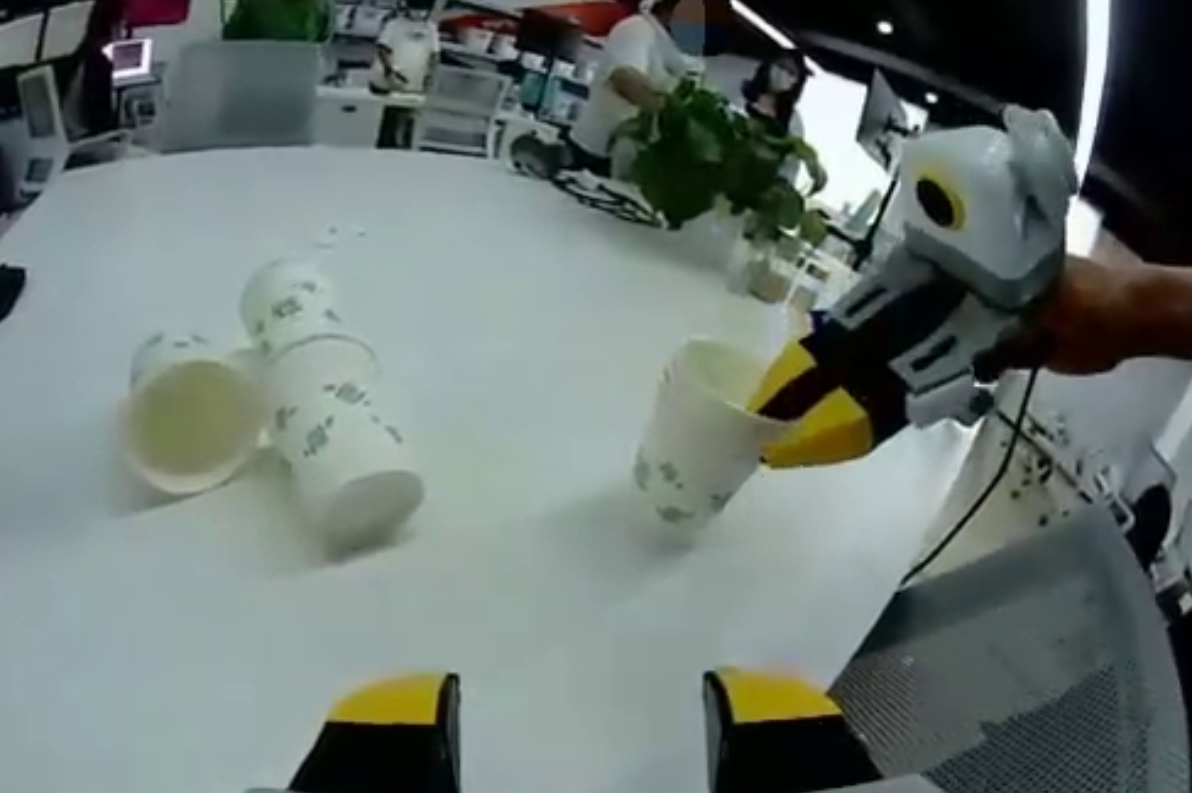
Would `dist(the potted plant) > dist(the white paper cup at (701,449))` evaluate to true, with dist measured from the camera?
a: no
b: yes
b
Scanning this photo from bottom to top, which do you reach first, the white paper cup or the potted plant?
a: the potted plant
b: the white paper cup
b
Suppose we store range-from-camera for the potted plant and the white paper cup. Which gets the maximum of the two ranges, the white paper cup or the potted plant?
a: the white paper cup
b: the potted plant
b
